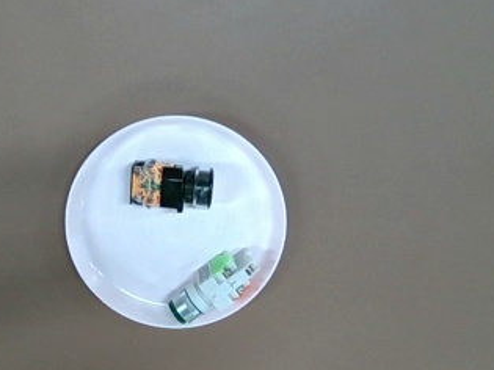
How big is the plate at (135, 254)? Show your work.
Physical span ≈ 18.5 cm
Opposite edges: (65, 222), (286, 222)
Span in the image = 286 - 65 = 221 px
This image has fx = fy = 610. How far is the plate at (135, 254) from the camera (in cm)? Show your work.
Distance from the camera = focal length * physical span / span in the image = 610 * 18.5 / 221 = 51.1 cm
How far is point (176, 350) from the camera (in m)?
0.552
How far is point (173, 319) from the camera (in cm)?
52.7
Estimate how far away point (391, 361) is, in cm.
55.2
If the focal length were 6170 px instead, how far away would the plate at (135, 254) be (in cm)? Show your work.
Distance from the camera = focal length * physical span / span in the image = 6170 * 18.5 / 221 = 516.5 cm
